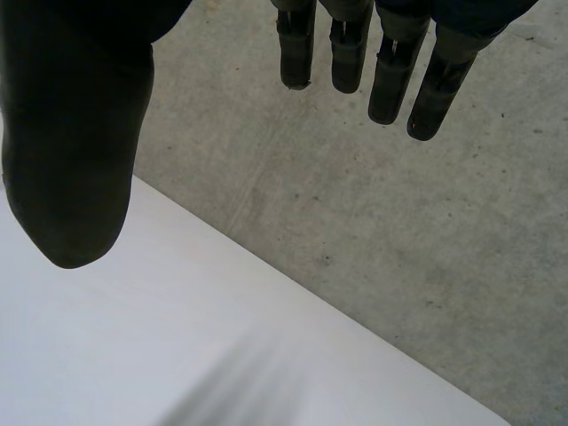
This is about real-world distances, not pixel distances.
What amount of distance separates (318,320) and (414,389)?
0.623ft

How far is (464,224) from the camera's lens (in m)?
0.609

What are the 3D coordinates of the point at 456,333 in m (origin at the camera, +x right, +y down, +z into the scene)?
(0.318, 0.223, 0.629)

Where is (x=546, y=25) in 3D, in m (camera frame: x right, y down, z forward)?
(0.422, -0.294, 0.551)

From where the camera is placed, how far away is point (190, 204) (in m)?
0.779

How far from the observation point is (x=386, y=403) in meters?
0.507

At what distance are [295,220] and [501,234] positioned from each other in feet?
1.200

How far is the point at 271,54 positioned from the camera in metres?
0.692

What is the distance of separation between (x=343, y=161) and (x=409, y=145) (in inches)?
4.74

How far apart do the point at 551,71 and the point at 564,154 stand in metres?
0.135

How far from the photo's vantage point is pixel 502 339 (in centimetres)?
60.6

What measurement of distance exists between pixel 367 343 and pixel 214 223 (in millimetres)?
393

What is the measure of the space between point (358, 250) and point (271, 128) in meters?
0.298

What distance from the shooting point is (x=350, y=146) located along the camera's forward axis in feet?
2.163

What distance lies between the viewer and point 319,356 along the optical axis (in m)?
0.527

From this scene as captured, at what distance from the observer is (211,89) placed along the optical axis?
740mm

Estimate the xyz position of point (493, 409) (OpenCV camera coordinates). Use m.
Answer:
(0.379, 0.357, 0.620)

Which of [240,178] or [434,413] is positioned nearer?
[434,413]

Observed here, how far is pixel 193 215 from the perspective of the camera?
77.2 centimetres

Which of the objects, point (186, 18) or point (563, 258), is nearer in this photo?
point (563, 258)
